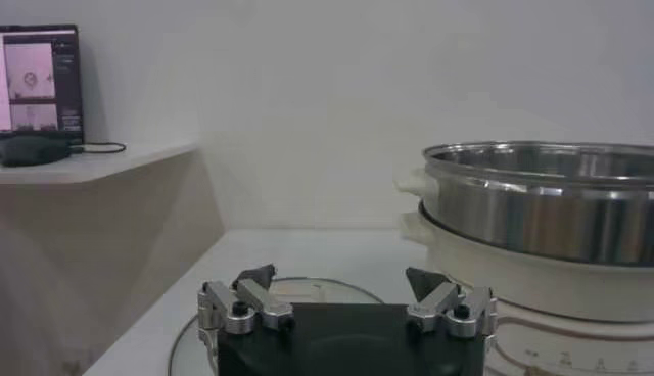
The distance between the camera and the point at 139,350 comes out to 16 in.
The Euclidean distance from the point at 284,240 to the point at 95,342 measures 27 in.
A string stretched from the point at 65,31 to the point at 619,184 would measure 39 in.
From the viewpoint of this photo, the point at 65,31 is 29 in away.
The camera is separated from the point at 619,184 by 10 in.
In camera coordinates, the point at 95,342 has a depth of 37 in.
